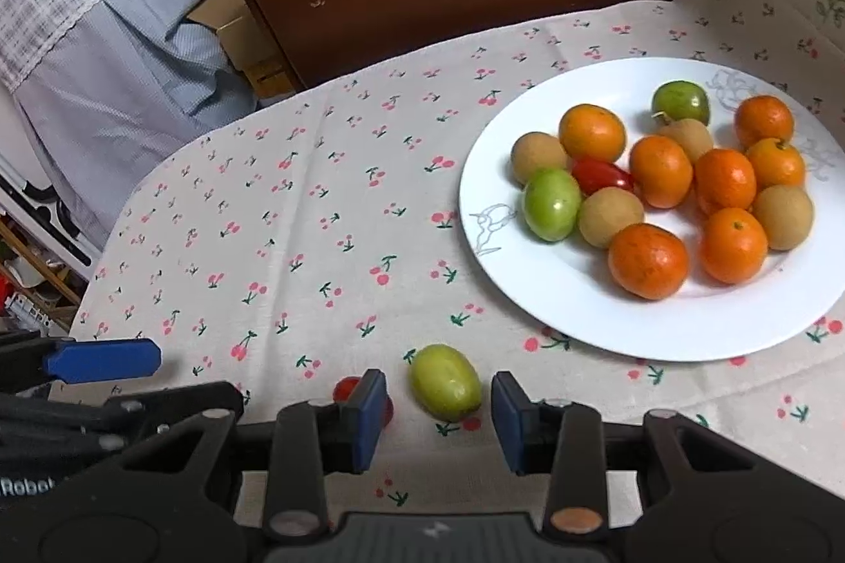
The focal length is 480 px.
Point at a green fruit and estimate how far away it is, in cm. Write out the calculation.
Location: (442, 377)
Edges: (423, 348), (465, 416)
Span in the image = sqrt((465 - 423)**2 + (416 - 348)**2) = 80 px
True span ~ 2.9 cm
Depth = focal length * true span / span in the image = 480 * 2.9 / 80 = 17.4 cm
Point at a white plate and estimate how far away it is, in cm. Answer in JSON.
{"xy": [564, 285], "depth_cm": 19.0}
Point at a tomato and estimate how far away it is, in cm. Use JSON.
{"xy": [593, 174], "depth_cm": 20.6}
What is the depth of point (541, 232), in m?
0.20
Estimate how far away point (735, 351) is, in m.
0.15
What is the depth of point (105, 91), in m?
0.50
